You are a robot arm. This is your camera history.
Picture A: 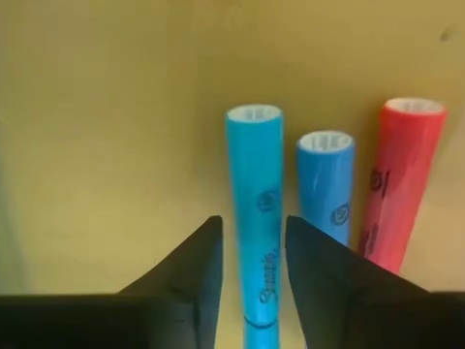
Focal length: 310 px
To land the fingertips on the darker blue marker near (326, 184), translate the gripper 2 cm to the right, 2 cm up and 0 cm back.
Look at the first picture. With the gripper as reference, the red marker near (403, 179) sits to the right.
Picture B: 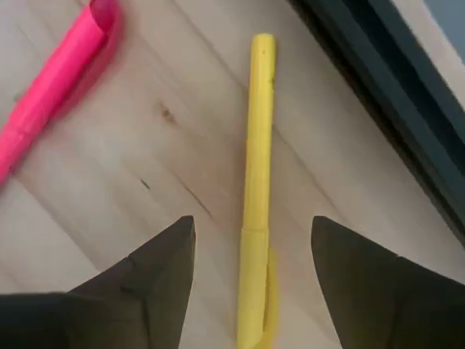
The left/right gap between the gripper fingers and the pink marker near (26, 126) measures 9 cm to the left.
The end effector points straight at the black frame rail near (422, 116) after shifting 6 cm to the right and 4 cm up.
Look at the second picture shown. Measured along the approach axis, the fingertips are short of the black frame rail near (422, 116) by 2 cm.
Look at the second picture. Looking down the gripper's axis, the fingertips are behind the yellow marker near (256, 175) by 2 cm.
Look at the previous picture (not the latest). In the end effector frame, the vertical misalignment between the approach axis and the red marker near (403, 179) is 2 cm up.
